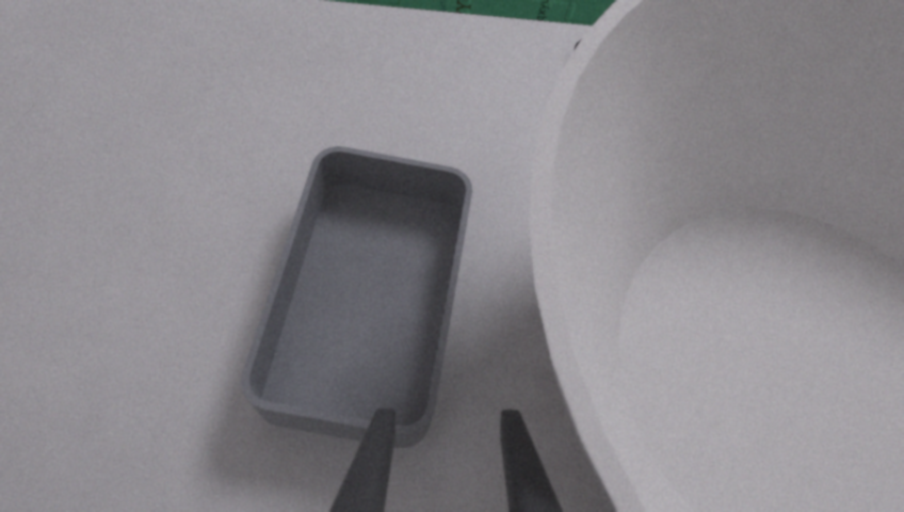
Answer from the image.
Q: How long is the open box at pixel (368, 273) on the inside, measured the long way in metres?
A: 0.095 m
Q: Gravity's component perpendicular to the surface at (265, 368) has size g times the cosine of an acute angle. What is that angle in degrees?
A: 88 deg
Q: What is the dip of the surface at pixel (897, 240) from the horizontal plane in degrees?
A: 56 deg
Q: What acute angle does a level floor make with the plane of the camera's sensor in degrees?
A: 28 deg
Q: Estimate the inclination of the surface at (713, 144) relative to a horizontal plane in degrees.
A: 59 deg
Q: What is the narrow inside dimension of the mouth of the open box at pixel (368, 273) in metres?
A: 0.055 m
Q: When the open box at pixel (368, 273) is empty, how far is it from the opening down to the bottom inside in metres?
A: 0.022 m
